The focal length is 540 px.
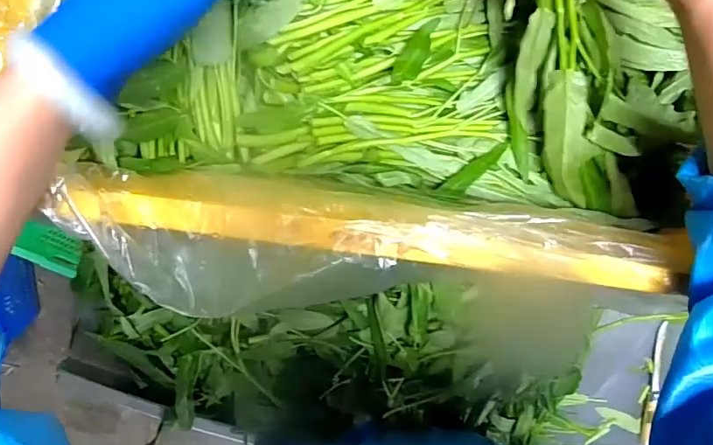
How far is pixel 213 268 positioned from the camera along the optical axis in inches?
11.18

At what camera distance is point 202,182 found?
0.319 m

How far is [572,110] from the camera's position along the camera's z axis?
378mm

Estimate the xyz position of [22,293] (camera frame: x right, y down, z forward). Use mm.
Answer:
(-927, 203, 1292)

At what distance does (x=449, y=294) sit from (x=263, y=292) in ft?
0.882

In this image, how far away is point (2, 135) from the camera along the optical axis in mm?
185

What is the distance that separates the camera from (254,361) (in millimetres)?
559

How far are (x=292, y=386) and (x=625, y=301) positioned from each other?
0.352 metres

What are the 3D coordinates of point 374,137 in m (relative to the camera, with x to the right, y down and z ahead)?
(0.014, -0.065, 0.410)

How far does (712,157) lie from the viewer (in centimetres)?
28.7

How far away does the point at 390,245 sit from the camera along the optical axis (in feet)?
1.012

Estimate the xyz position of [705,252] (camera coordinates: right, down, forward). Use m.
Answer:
(0.212, 0.018, 0.275)

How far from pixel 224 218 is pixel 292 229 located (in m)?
0.038

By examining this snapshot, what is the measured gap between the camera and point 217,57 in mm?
374

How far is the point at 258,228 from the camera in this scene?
296 mm
